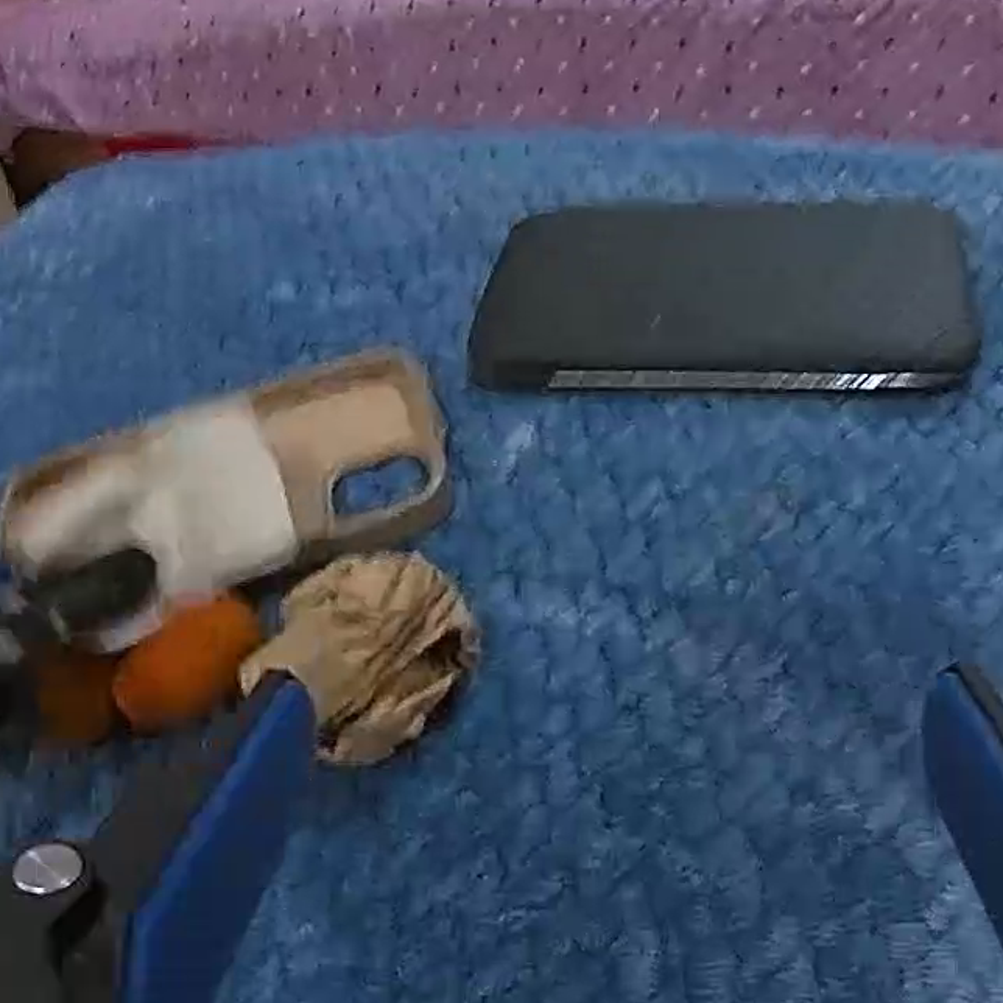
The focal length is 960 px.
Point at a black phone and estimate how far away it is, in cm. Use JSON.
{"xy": [623, 296], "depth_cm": 29.0}
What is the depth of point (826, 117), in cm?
85.3
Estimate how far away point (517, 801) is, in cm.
18.2
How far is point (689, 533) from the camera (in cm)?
23.4
